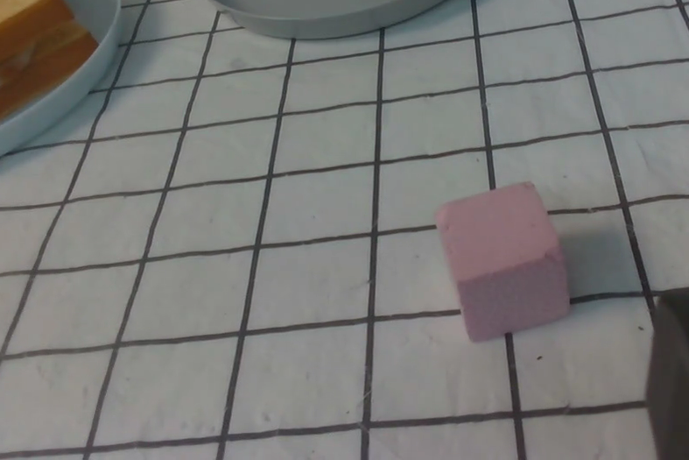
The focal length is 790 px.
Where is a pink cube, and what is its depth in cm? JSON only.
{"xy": [505, 261], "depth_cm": 24.6}
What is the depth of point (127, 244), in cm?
33.7
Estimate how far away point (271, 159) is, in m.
0.357
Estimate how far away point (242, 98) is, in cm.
39.3
